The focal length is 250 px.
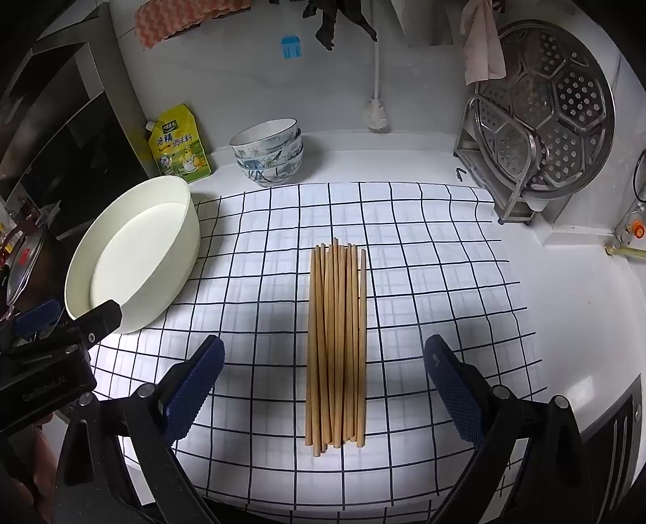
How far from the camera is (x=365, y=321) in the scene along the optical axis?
0.899 ft

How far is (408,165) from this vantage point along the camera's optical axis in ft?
1.427

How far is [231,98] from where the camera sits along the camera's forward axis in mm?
364

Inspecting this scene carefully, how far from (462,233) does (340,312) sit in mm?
225

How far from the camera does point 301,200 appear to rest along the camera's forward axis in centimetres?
37.4

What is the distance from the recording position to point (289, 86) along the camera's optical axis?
0.357 meters

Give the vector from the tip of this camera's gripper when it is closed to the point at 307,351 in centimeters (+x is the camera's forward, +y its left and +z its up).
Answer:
(13.3, 2.0, -4.7)

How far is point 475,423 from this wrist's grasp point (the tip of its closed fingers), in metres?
0.086

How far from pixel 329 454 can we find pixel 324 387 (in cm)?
7.3

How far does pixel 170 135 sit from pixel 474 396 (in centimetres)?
60.3

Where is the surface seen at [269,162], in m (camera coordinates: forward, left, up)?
(0.351, 0.085, 0.174)

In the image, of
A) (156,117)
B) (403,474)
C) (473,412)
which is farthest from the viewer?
(156,117)

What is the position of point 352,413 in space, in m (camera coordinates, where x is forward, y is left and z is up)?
(0.219, -0.028, -0.138)

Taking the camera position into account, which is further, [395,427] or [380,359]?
[380,359]

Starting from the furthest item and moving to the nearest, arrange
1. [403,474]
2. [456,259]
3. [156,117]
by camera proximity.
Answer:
[156,117], [456,259], [403,474]

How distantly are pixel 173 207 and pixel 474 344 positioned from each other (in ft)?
1.696

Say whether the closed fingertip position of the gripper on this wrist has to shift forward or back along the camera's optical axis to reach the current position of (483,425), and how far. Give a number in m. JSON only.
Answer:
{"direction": "back", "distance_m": 0.074}

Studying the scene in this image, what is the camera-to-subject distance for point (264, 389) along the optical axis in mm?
241

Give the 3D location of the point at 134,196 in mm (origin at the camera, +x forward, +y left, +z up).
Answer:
(363, 373, 155)

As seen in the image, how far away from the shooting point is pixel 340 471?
0.621 ft

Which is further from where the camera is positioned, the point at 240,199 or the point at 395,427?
the point at 240,199

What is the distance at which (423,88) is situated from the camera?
34.8 centimetres

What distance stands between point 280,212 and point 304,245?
0.076 meters

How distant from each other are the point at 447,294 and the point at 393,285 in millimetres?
72

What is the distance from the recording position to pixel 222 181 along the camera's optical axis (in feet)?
1.485

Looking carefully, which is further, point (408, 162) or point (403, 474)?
point (408, 162)

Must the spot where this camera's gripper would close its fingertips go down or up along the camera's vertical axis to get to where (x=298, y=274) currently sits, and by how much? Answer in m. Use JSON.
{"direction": "up", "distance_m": 0.037}
